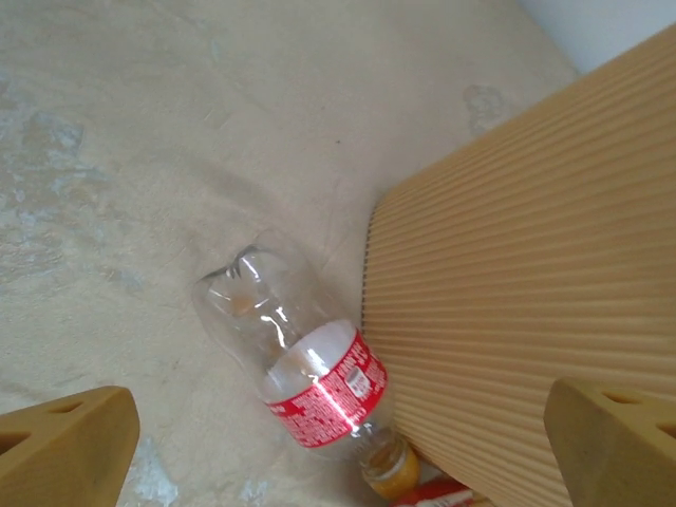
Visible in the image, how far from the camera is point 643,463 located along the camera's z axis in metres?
0.06

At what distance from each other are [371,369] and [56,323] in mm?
152

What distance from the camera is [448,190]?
0.703 ft

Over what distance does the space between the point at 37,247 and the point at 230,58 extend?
0.15 m

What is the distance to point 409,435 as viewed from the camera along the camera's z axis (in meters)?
0.24

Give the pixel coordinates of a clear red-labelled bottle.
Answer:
(312, 370)

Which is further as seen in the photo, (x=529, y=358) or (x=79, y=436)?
(x=529, y=358)

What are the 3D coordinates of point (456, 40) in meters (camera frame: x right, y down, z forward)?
(0.110, -0.188, 0.366)

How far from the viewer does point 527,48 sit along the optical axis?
16.52 inches

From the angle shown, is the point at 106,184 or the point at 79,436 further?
the point at 106,184

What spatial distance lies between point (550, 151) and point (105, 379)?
22.3 centimetres

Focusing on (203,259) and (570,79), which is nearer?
(203,259)

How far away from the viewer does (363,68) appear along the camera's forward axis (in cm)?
30.8

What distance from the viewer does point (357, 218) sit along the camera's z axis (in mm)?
285

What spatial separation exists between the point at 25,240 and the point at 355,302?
184 millimetres

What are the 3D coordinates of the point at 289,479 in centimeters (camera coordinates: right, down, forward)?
(-2.5, 13.1, 23.5)

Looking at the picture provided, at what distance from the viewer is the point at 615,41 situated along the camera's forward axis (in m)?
0.44

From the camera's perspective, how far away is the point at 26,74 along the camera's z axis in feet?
0.66
